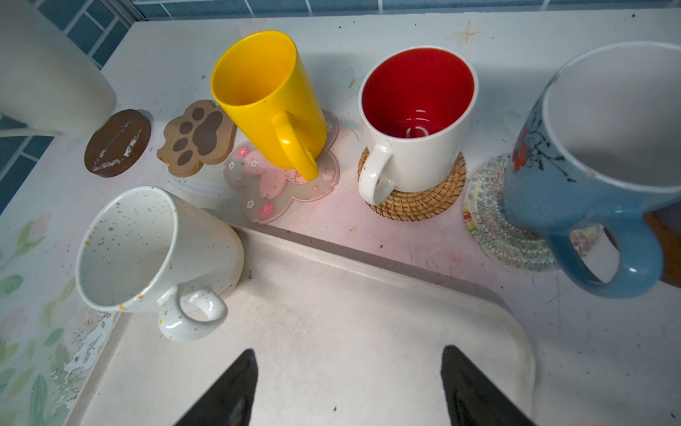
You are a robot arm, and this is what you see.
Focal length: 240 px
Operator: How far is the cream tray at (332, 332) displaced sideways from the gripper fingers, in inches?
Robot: 0.5 left
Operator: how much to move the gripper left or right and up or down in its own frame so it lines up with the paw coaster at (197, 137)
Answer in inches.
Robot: 8.4 left, then 1.4 up
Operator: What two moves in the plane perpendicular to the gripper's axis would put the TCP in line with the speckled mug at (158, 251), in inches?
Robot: 7.4 left, then 1.8 down
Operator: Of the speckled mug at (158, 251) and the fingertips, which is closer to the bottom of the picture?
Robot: the fingertips
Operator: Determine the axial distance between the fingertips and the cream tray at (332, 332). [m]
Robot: 0.090
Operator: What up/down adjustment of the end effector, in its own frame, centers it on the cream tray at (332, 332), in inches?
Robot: 3.7 down
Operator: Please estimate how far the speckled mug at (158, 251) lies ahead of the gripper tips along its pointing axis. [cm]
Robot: 13.8
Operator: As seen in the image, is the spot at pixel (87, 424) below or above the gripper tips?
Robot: below
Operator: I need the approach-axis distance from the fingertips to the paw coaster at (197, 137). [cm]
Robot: 29.0
